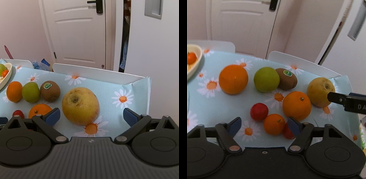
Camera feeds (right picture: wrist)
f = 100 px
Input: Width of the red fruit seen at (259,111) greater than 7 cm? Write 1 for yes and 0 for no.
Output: 0
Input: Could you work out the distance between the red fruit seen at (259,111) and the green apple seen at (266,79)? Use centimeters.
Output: Estimated: 6.4 cm.
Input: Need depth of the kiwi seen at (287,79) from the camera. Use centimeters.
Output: About 22.2 cm.
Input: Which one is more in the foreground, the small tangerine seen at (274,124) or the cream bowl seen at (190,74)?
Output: The small tangerine is the nearer one.
